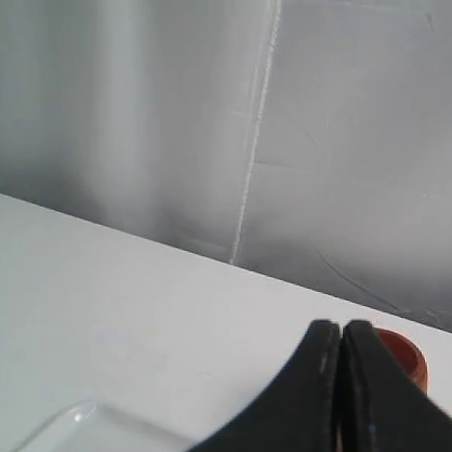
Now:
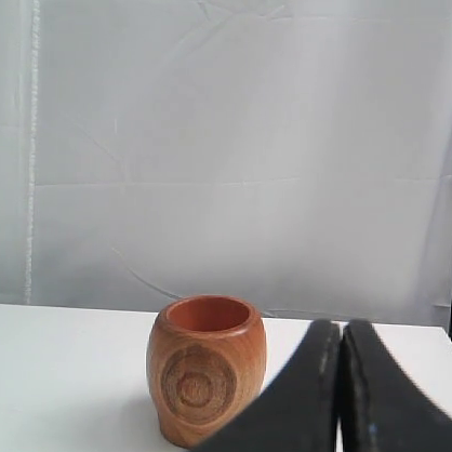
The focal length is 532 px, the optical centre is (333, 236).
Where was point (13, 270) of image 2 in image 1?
[226, 229]
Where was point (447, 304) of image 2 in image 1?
out of view
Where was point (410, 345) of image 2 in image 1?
out of view
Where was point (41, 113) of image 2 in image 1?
[268, 103]
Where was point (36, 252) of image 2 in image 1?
[245, 218]
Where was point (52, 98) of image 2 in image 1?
[279, 92]
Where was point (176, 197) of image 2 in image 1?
[368, 195]
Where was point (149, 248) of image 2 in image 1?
[336, 234]
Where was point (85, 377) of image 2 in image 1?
[269, 358]
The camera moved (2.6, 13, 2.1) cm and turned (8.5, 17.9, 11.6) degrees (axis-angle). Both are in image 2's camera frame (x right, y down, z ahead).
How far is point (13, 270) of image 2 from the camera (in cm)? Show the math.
In image 1: (226, 229)
Lens distortion: small
Corrected for the turn = (226, 229) rotated by (-8.5, -17.9, -11.6) degrees = (43, 356)
Parallax in y = 356 − 270 = 86 px
Pixels from centre = 356 − 236 = 120 px
Depth = (focal length × move down − pixels from centre × move ahead) ÷ parallax = (532 × 13 − 120 × 2.1) ÷ 86 = (6916 − 252) ÷ 86 = 6664 ÷ 86 = 77.5 cm
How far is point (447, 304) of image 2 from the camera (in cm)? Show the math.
In image 1: out of view, so can't triangulate
Estimated depth ≈ 87.4 cm
